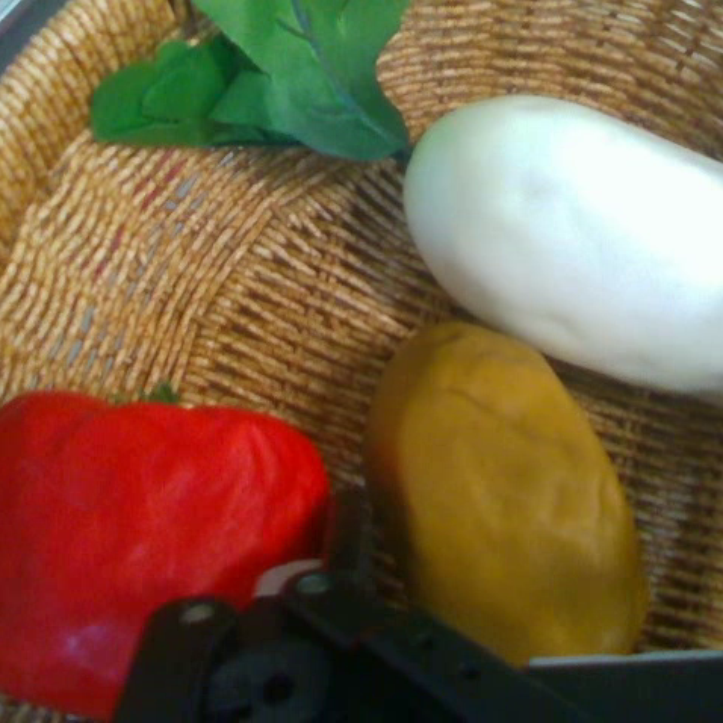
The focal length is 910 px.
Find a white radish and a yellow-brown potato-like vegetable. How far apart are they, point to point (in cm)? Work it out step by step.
White radish: pixel (626, 247), depth: about 20.9 cm
Yellow-brown potato-like vegetable: pixel (505, 481), depth: about 18.8 cm
Difference across the image: about 5.9 cm
Depth difference = 20.9 - 18.8 = 2.1 cm
Total distance = sqrt(difference across the image^2 + depth difference^2) = sqrt(5.9^2 + 2.1^2) = 6.3 cm
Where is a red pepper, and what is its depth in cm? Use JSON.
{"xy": [114, 543], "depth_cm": 16.8}
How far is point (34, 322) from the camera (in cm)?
21.3
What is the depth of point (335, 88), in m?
0.230
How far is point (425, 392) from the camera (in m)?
0.202
